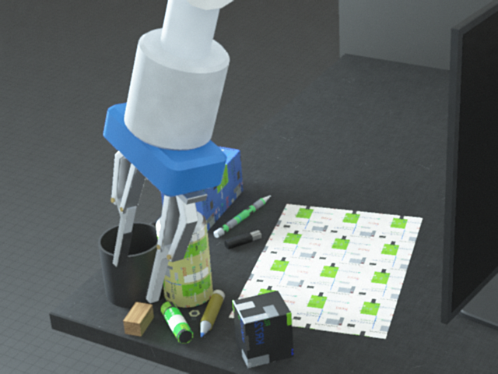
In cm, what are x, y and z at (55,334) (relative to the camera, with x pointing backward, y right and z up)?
(-275.5, -48.3, -36.8)

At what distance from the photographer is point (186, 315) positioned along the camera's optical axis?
1474 millimetres

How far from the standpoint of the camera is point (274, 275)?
1.544m

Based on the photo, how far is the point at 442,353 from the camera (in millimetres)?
1376

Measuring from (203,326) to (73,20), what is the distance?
3390mm

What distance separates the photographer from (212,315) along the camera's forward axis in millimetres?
1448

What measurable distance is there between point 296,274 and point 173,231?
63.3 centimetres

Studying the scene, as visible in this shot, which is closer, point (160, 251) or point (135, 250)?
point (160, 251)

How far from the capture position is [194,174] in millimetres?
875

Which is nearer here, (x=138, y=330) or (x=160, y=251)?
(x=160, y=251)

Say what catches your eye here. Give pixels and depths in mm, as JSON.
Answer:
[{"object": "box", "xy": [263, 328], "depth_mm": 1350}, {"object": "mug", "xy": [138, 267], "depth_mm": 1465}]

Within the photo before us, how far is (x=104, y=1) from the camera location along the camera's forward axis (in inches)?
189.22

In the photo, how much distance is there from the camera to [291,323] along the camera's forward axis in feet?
4.460

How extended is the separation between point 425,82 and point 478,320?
739 mm

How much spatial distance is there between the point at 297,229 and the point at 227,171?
14.2 cm

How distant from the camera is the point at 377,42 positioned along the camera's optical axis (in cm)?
215.4

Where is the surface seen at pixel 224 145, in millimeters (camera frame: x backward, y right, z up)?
(-3580, -80, 135)

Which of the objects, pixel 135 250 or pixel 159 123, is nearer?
pixel 159 123
